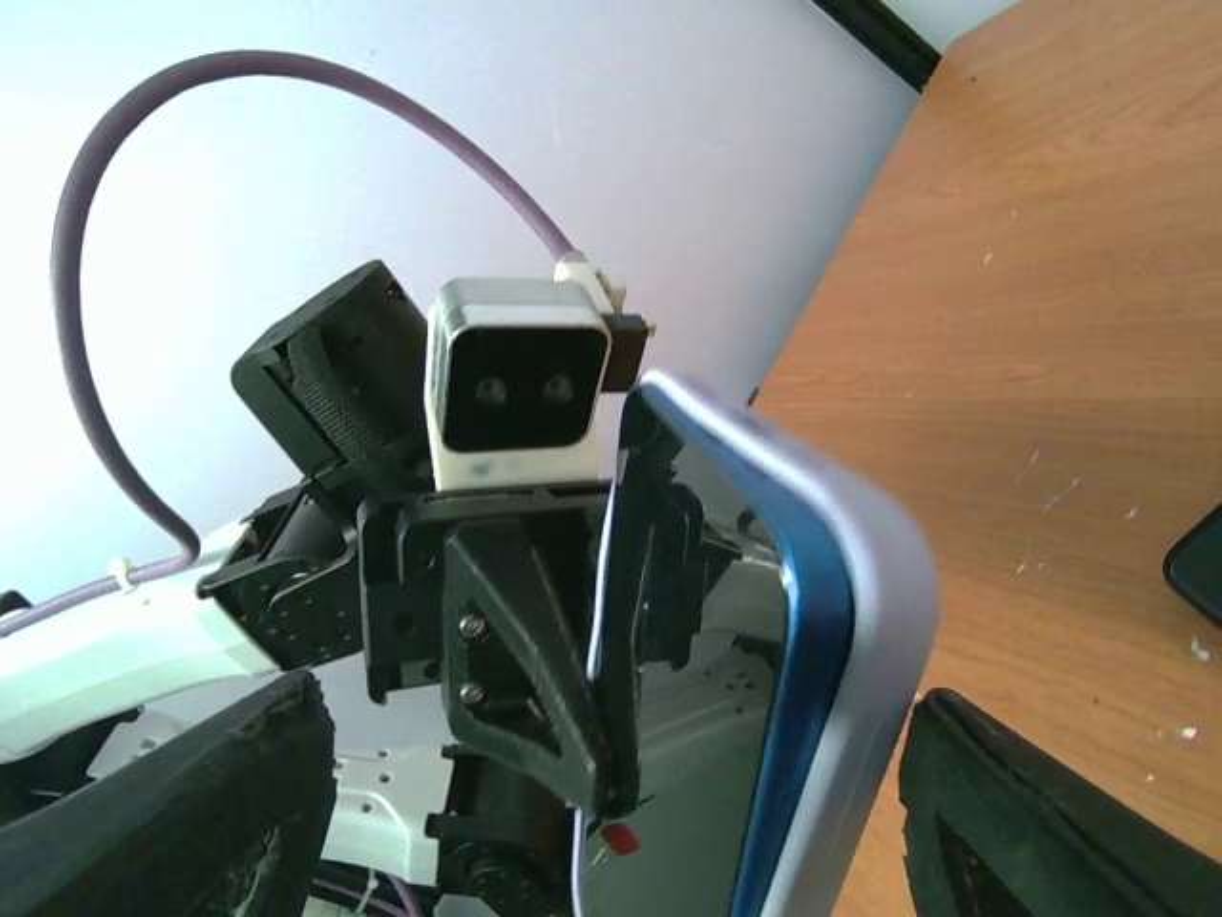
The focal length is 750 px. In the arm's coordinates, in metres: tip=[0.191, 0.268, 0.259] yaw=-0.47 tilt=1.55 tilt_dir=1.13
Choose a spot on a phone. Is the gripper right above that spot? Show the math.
Phone: at (1194, 562)
Spot straight below the gripper: (734, 766)
Error right in the image ≈ 0.045 m
Error up in the image ≈ 0.160 m
Image right, in the arm's axes = (cos(yaw), sin(yaw)) = (cos(-0.47), sin(-0.47)) = (0.892, -0.453)
Image up, in the arm's axes = (-sin(yaw), cos(yaw)) = (0.453, 0.892)
Move = error right × image right + error up × image up = 0.045 × (0.892, -0.453) + 0.160 × (0.453, 0.892) = (0.113, 0.122) m
New position = tip + move = (0.191, 0.268) + (0.113, 0.122) = (0.304, 0.390) m
Length of the move = √(0.113² + 0.122²) = 0.166 m
Lined up (within 0.02 m)? 0.166 ≥ 0.02, so no
